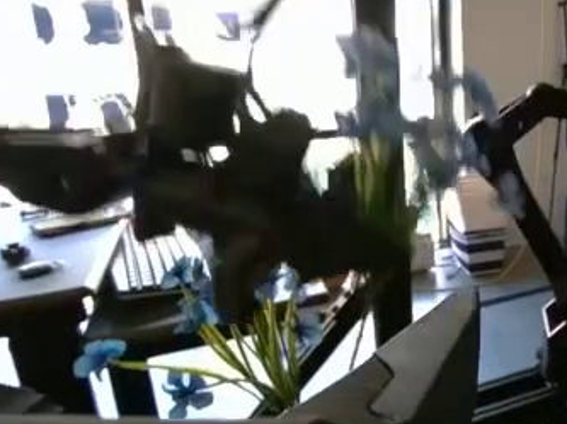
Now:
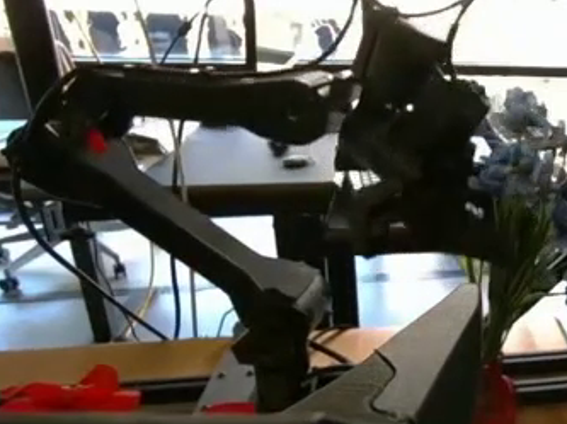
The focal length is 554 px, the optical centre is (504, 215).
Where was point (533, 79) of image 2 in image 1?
hidden
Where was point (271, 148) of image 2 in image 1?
[4, 258]
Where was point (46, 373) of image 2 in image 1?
out of view
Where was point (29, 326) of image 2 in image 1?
out of view
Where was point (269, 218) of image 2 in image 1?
[5, 341]
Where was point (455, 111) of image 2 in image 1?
moved
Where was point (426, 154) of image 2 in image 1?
moved
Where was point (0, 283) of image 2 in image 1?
out of view
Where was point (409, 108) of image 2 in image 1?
moved
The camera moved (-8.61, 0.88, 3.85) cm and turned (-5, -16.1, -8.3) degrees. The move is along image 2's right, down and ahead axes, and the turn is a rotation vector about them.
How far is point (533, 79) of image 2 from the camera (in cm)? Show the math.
Match in image 1: hidden, so can't triangulate
Depth by eye ≈ 344.5 cm
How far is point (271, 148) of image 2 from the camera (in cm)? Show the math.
Match in image 1: (4, 258)
Lens distortion: too large to triangulate
Depth by eye ≈ 101.0 cm
